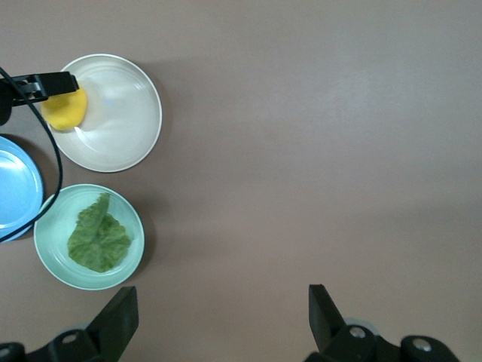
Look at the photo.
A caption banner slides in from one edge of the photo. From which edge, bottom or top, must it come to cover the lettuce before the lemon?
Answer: bottom
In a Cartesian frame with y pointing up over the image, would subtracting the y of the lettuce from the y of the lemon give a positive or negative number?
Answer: positive
